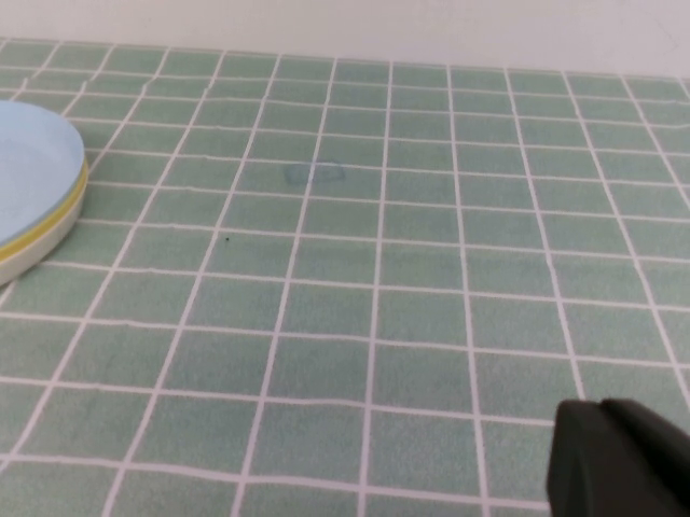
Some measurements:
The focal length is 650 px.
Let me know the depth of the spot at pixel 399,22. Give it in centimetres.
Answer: 54.7 cm
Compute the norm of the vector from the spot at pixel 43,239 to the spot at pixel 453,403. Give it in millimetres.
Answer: 226 mm
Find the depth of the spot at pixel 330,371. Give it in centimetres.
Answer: 31.0 cm
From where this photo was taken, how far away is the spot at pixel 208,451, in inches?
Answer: 10.9 in
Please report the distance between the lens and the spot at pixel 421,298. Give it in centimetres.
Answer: 35.0 cm
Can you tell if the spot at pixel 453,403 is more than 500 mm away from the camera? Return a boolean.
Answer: false
